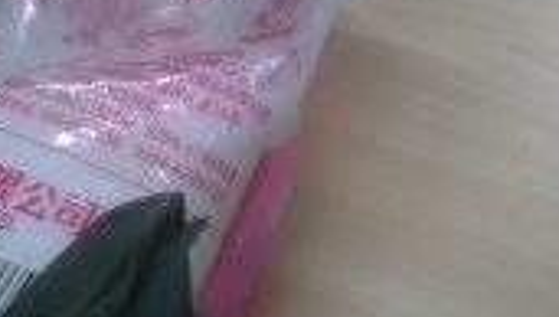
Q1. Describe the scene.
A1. A shiny plastic package with pink printing, including Chinese characters and numbers, lies on a light wood-look surface. A dark gripper finger reaches in from the bottom, in front of the package. The image is somewhat blurry, and the right side of the surface is mostly bare.

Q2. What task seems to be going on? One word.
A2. Grasping

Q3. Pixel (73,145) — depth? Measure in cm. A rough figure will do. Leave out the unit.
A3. 15

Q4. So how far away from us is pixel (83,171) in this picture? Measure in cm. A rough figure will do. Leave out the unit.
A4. 15

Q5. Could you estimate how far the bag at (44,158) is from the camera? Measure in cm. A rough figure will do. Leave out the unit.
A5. 15

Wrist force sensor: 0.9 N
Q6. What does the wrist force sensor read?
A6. 0.9 N

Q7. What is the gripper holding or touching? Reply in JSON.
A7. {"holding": null, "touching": "possibly the plastic package with pink printing", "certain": false}

